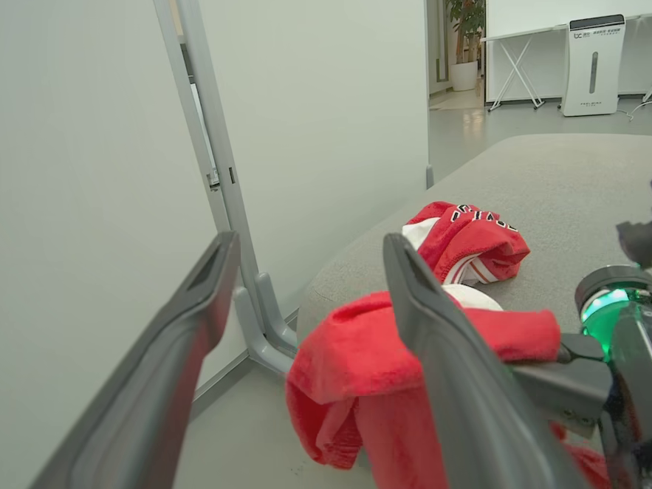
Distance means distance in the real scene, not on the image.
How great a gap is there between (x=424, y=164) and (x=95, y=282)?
1167mm

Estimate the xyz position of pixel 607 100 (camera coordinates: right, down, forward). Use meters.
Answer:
(1.979, -1.014, 2.569)

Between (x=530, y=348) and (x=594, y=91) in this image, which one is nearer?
(x=530, y=348)

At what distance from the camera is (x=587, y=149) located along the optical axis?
91.0 cm

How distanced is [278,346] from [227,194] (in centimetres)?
37.4

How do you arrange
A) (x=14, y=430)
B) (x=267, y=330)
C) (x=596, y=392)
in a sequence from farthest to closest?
(x=267, y=330) > (x=14, y=430) > (x=596, y=392)

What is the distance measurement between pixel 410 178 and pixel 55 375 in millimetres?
1155

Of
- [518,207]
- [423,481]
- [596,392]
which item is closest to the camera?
[596,392]

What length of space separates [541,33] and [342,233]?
303.7 centimetres

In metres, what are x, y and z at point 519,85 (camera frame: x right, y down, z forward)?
(1.734, -1.425, 3.268)

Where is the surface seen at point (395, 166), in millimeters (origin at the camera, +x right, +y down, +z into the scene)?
(232, -259, 1219)

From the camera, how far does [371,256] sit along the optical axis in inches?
23.45

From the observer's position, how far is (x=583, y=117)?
105.12 inches

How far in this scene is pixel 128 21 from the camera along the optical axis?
51.4 centimetres

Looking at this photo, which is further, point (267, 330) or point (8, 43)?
point (267, 330)

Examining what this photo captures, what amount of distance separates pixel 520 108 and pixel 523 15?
0.797 meters

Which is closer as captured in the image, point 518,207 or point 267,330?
point 518,207

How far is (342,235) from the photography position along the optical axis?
3.469 ft

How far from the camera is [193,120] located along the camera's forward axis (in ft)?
2.093

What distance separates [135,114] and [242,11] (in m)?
0.298

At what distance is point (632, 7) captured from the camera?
8.156 ft

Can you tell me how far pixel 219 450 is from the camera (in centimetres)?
70.1

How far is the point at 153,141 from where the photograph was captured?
58.5 cm
